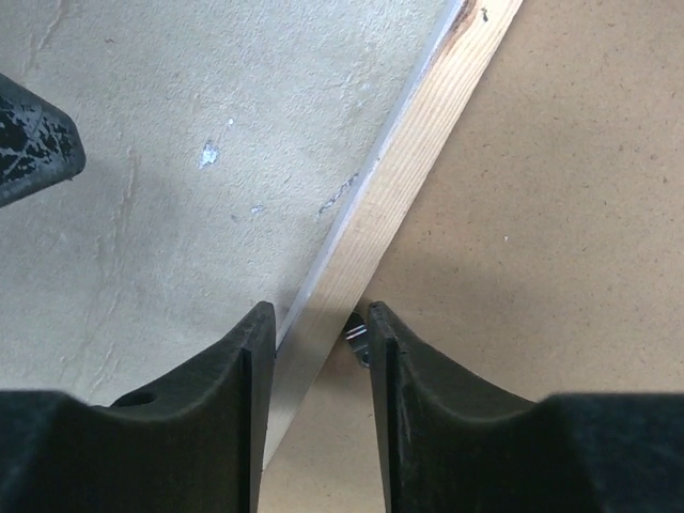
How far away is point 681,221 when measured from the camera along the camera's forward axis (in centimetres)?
14.8

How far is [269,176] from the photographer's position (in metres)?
0.150

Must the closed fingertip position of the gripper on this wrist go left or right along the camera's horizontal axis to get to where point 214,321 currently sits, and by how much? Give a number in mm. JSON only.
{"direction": "left", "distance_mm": 39}

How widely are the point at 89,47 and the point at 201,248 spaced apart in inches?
2.73

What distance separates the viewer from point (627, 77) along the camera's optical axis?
0.137m

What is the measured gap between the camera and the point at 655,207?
0.147m

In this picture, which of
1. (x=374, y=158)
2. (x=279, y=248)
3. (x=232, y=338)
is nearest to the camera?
(x=232, y=338)

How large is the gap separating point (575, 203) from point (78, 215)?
0.161 metres

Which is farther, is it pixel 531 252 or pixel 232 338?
pixel 531 252

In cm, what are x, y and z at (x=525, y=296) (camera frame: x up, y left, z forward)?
(-1.3, -6.0, 15.4)

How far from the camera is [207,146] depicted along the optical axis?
146 mm

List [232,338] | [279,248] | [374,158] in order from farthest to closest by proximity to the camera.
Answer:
[279,248] > [374,158] > [232,338]

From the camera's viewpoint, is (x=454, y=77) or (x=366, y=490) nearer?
(x=454, y=77)

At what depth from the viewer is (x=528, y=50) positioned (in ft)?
0.442

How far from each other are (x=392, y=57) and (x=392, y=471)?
0.114 meters

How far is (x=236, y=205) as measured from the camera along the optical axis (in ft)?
0.498

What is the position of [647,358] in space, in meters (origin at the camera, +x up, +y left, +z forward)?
(-0.035, -0.105, 0.161)

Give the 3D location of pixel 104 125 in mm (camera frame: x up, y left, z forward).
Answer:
(41, 75, 144)

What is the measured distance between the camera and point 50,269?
0.512ft

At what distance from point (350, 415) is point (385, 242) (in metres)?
0.068

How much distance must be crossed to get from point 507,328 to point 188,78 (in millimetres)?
130

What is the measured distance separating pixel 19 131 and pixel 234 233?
0.245 feet

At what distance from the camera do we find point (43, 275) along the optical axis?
0.156 meters

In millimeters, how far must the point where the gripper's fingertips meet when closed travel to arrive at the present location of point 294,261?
20

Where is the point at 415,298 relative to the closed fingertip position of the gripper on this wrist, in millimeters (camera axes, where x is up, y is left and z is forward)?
(4, -31, 6)

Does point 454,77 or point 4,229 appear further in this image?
point 4,229

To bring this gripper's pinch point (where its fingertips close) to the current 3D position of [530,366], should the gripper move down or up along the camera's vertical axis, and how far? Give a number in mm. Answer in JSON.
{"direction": "down", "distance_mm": 20}
